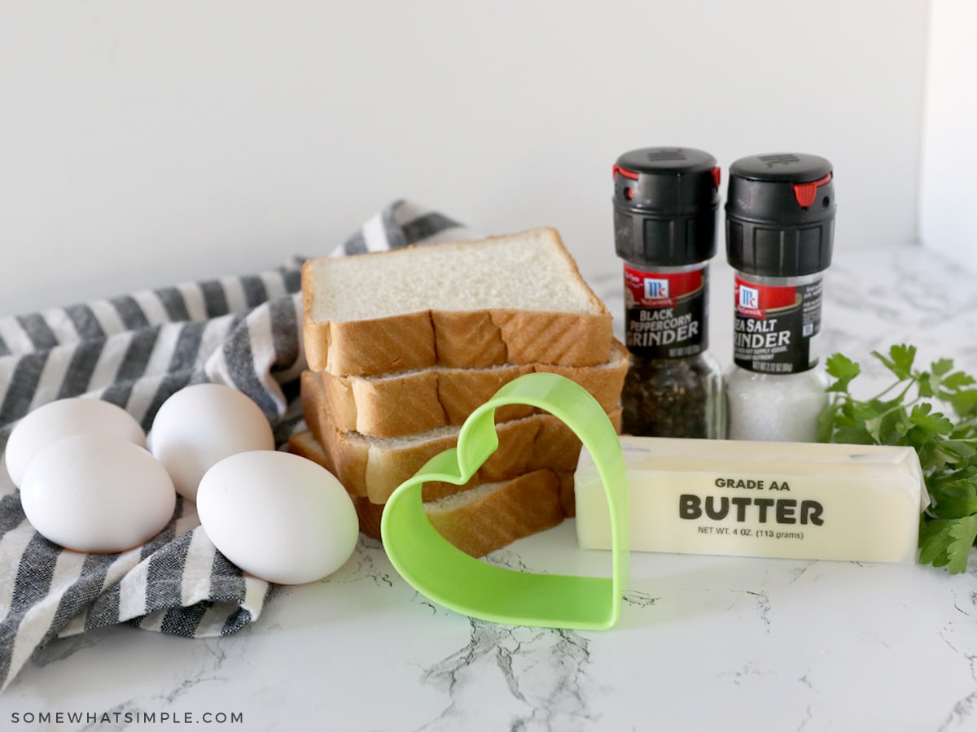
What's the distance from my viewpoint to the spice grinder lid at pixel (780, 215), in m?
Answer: Around 0.56 meters
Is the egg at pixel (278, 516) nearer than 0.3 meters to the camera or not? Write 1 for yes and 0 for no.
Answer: 0
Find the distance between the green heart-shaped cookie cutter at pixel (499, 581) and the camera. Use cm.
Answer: Around 56 centimeters
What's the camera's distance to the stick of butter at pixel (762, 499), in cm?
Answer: Around 56 centimeters
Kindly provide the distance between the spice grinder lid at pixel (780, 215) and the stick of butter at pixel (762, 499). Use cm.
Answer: Around 10 centimeters
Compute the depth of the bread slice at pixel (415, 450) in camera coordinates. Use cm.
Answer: Around 58 centimeters
